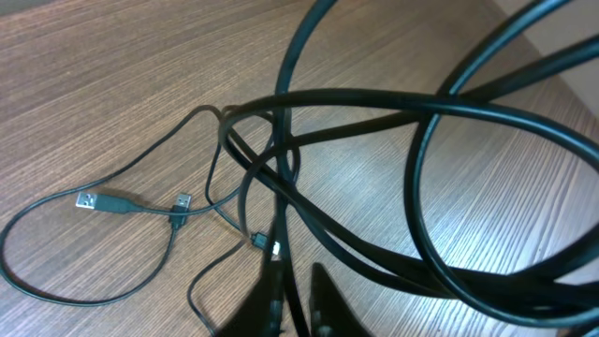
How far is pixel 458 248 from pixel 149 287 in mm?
370

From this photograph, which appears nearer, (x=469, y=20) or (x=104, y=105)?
(x=104, y=105)

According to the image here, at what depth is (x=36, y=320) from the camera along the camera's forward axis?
9.19 inches

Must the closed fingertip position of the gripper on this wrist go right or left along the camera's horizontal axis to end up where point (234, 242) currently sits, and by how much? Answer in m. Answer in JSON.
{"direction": "left", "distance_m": 0.065}

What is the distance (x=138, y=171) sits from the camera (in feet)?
0.958

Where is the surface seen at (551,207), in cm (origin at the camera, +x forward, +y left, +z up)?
(50.0, -42.0, -6.3)

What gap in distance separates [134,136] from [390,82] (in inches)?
13.84

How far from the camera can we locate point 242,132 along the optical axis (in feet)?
1.125

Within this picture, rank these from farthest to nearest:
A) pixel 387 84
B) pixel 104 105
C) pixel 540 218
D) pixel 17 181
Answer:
pixel 540 218, pixel 387 84, pixel 104 105, pixel 17 181

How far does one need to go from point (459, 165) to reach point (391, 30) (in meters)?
0.241

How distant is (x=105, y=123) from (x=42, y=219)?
0.100 metres

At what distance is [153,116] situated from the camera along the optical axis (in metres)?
0.313

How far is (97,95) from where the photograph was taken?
11.79 inches

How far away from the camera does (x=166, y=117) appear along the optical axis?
1.042ft

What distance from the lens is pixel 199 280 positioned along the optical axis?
28.2 centimetres

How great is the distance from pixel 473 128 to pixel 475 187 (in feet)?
0.338

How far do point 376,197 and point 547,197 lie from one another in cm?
34.1

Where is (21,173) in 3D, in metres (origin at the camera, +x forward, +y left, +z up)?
(0.258, 0.239, -0.004)

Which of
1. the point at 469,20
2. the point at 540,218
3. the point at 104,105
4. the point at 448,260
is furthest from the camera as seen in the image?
the point at 469,20

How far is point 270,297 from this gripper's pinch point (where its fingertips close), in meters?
0.027

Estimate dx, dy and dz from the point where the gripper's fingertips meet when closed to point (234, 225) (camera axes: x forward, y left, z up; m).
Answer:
(0.213, 0.065, -0.023)

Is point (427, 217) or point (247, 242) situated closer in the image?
point (247, 242)

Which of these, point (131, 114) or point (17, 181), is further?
point (131, 114)

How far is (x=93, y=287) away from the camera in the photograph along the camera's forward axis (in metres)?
0.252

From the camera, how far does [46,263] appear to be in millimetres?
246

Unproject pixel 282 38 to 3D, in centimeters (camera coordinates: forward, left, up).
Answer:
(40.5, 2.4, 17.4)

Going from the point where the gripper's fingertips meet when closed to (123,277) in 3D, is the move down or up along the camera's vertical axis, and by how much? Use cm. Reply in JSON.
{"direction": "down", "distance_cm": 6.0}
